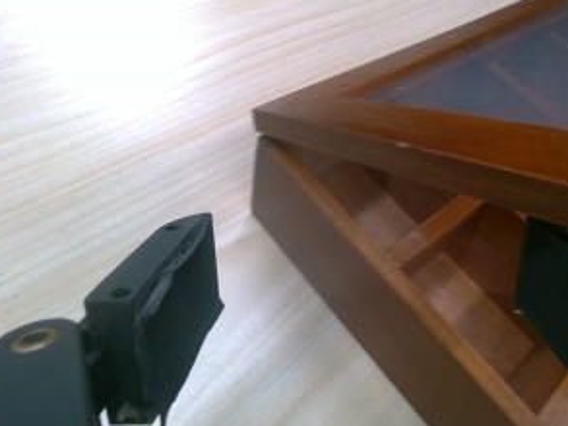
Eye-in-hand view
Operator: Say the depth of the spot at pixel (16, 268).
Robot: around 6.9 inches
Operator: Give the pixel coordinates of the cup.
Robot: no cup visible
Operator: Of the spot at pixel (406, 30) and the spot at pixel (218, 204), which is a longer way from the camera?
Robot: the spot at pixel (406, 30)
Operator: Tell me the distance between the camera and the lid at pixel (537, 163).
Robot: around 3.2 inches
